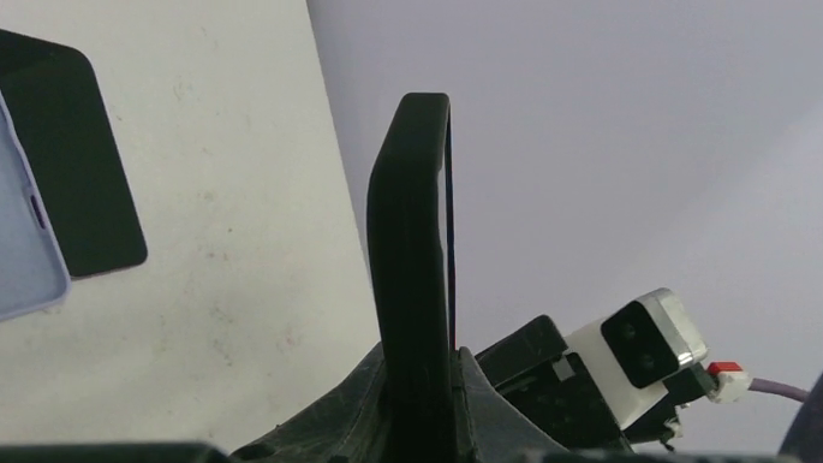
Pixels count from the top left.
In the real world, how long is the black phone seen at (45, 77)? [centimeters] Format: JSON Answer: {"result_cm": 14.7}
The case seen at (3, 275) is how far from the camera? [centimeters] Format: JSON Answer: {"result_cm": 27.7}
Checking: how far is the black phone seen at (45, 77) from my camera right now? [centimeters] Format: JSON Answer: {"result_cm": 31.8}
